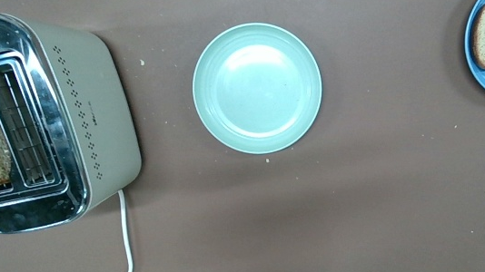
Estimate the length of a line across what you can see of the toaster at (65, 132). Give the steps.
Real size ≈ 24.7 cm
Opposite edges: (65, 28), (65, 222)
Size in the image = 222 − 28 = 194 px
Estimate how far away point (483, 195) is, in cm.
59.9
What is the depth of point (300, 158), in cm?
58.8
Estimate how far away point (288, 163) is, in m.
0.59
